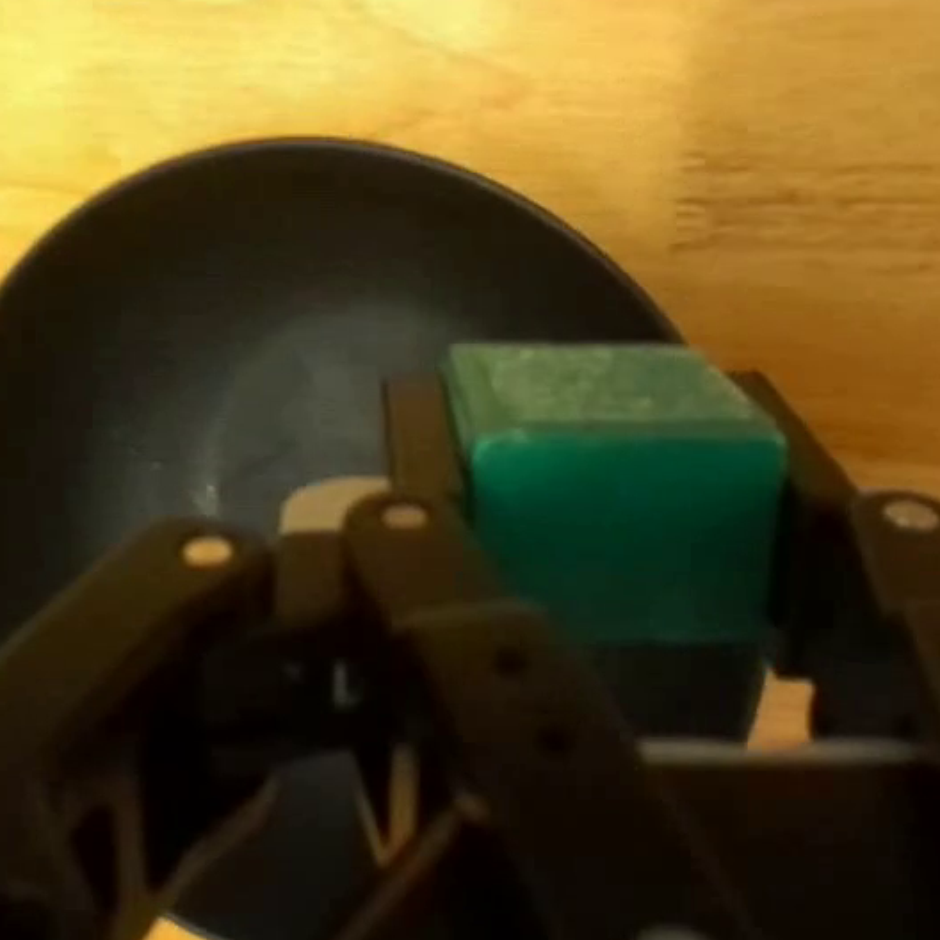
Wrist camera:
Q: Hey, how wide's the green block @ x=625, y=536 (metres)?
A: 0.034
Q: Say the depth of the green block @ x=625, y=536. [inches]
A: 5.5
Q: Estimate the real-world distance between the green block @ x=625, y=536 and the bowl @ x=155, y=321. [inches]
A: 6.3
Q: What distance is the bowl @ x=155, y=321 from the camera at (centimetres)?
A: 28.1
